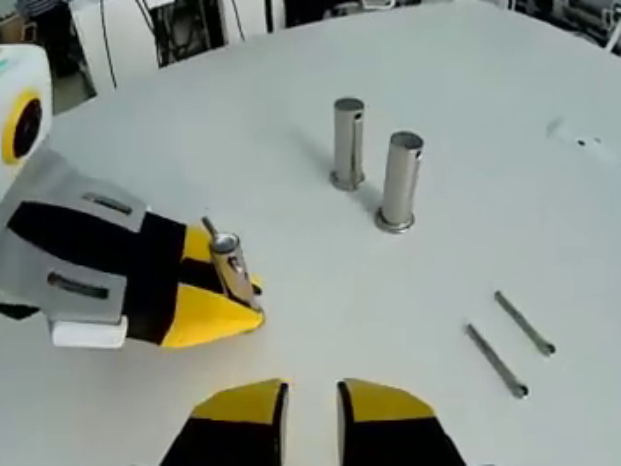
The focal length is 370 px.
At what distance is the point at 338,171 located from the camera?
26.6 cm

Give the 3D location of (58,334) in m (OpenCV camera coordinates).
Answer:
(-0.094, 0.040, 0.114)

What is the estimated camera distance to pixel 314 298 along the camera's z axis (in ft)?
0.685

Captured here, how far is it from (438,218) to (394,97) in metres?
0.182

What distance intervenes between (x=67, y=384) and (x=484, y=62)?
584 millimetres

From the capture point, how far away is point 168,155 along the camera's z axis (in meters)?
0.316

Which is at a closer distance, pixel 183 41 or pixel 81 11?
pixel 81 11

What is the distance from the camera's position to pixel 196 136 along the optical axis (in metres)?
0.334

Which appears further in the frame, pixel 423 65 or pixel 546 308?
pixel 423 65

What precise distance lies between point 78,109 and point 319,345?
44.4 cm

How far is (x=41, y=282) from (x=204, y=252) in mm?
79

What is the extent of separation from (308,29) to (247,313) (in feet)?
1.790

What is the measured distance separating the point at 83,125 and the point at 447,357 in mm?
440

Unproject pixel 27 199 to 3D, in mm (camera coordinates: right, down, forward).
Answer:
(-122, -13, 127)

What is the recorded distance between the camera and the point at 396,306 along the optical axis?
20.2cm

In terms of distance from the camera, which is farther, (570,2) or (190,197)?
(570,2)

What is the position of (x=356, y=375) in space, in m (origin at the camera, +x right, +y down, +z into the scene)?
(0.023, 0.071, 0.176)

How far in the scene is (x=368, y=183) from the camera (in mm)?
274

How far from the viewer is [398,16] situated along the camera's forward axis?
2.019 ft

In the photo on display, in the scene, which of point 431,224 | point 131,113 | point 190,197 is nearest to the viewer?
point 431,224

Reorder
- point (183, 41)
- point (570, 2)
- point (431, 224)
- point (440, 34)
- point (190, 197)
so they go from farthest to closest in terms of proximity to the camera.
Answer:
point (570, 2) → point (183, 41) → point (440, 34) → point (190, 197) → point (431, 224)

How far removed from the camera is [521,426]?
0.480 ft

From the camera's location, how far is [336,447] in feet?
0.494
